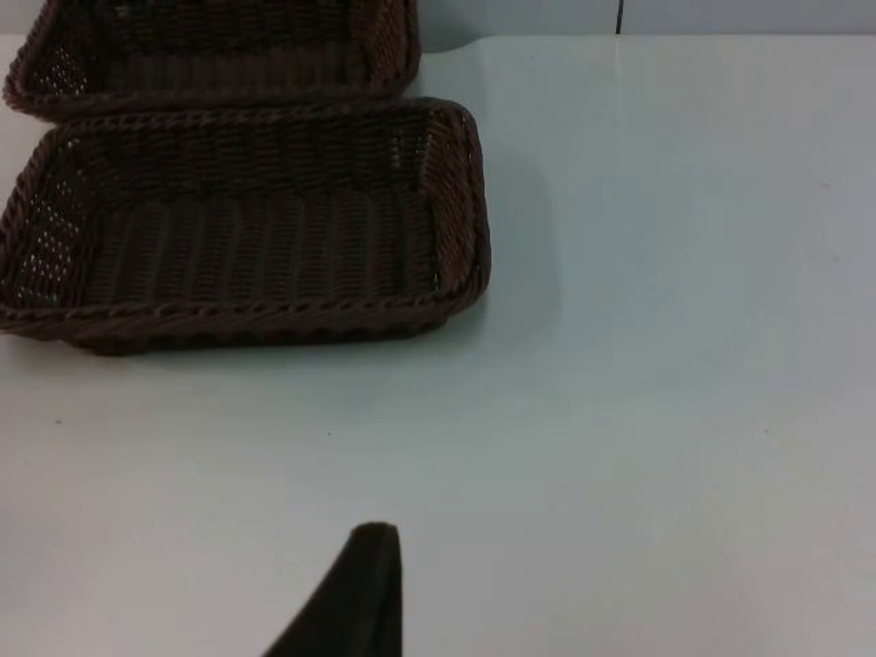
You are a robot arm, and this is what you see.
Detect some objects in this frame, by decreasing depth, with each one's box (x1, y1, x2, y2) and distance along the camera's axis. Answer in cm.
brown wicker basket: [4, 0, 420, 122]; 66.6 cm
brown wicker basket: [0, 99, 490, 353]; 56.6 cm

